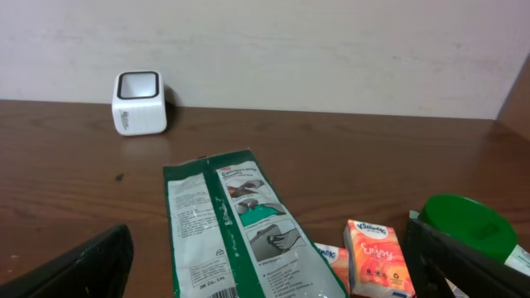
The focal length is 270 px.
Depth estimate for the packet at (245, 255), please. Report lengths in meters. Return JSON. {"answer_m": 0.252}
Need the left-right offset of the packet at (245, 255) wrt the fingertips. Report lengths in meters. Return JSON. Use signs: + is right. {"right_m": -0.017}
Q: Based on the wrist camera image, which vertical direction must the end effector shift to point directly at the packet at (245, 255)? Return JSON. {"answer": "down"}
